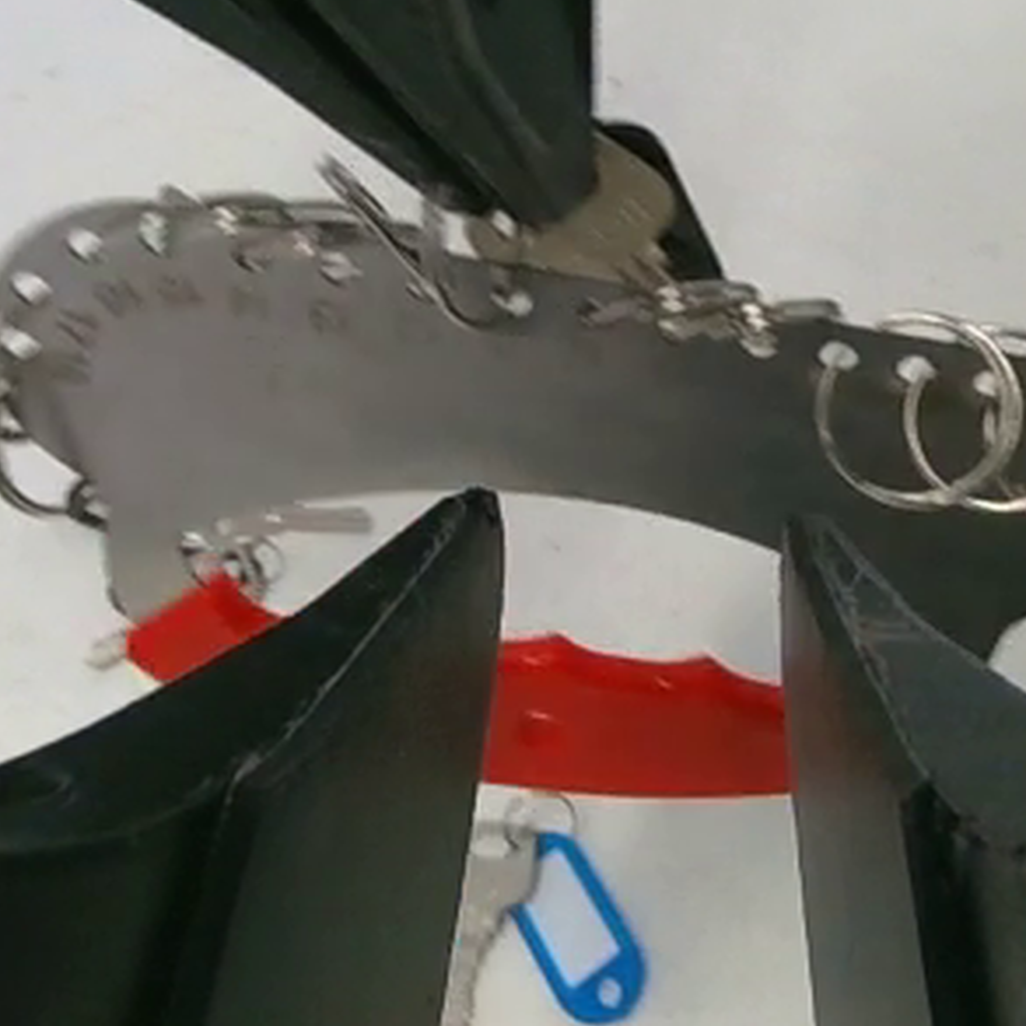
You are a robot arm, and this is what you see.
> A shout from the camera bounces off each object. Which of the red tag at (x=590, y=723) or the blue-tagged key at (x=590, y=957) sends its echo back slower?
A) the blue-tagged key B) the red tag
A) the blue-tagged key
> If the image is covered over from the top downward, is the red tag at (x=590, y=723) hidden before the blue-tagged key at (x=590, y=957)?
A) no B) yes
B) yes
